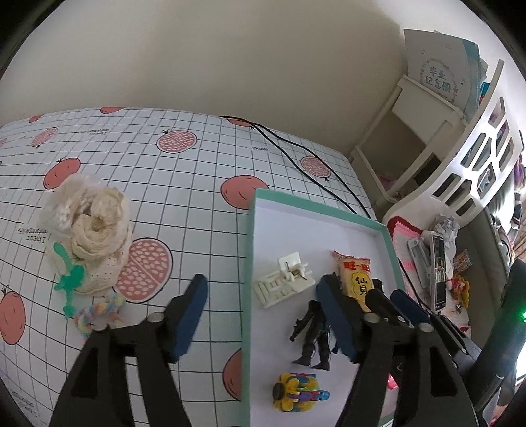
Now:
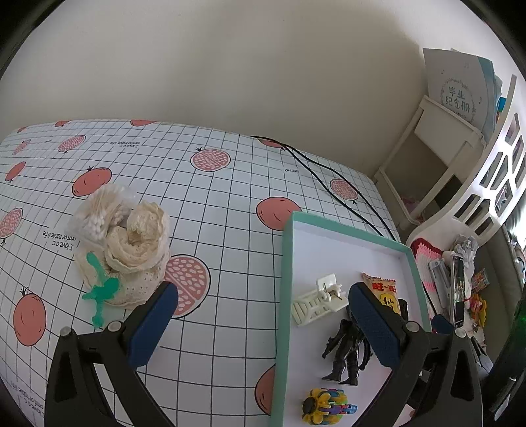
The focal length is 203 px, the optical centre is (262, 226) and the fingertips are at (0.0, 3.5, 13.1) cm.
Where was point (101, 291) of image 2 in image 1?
[68, 280]
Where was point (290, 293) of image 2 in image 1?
[251, 272]
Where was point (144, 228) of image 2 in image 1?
[105, 213]
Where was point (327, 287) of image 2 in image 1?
[290, 266]
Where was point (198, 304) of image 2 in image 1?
[161, 287]
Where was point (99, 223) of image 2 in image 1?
[65, 213]
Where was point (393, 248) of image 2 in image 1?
[367, 225]
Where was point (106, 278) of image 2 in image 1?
[72, 267]
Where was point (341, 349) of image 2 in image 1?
[311, 331]
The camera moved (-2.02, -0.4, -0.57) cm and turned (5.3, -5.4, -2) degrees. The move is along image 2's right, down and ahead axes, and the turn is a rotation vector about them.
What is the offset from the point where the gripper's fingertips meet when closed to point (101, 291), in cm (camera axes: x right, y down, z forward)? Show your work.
Same point in image 1: (68, 280)
Lens distortion: too large to triangulate
Depth ≈ 12.5 cm
Right of the camera ≈ -13.6 cm
Down from the camera ≈ 5.6 cm
From the fingertips = (right, down, depth) − fingertips = (-13.6, 5.6, 12.5) − (0.0, 3.5, 13.1) = (-13.6, 2.1, -0.6) cm
Between the fingers? no
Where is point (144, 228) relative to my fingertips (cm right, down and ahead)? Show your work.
Same point in image 1: (105, 213)
Lens distortion: too large to triangulate
Depth ≈ 16.3 cm
Right of the camera ≈ -10.8 cm
Down from the camera ≈ 0.2 cm
From the fingertips = (right, down, depth) − fingertips = (-10.8, 0.2, 16.3) − (0.0, 3.5, 13.1) = (-10.8, -3.3, 3.2) cm
Between the fingers? no
